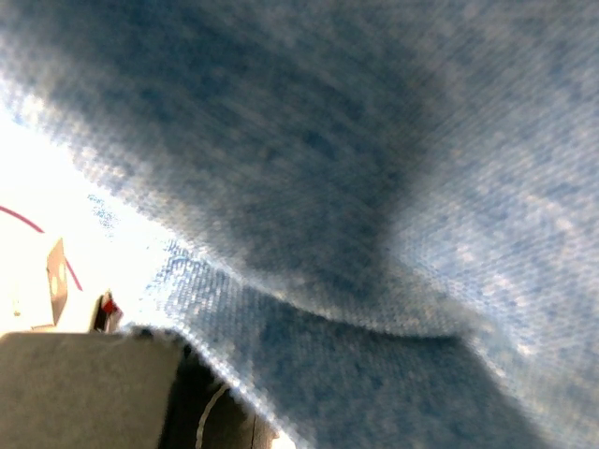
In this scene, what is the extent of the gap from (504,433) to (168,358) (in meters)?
0.028

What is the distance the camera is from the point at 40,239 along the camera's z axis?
0.639ft

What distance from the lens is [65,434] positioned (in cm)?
2.8

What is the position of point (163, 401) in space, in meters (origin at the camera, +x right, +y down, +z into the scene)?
(-0.012, 0.015, 0.031)

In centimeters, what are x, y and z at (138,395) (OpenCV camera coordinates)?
(-1.4, 1.4, 3.0)

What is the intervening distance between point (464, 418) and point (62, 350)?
0.116ft

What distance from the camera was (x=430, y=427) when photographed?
29 mm

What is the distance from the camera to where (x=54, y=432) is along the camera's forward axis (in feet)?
0.094

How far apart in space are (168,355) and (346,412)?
16 millimetres

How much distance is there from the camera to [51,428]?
1.13 inches

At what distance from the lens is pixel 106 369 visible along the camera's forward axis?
0.032 metres

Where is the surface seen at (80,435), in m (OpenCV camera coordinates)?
(-0.018, 0.017, 0.028)

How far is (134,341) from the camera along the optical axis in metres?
0.034

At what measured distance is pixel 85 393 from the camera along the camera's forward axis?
3.0 centimetres

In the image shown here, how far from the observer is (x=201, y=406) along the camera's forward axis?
4.1 cm
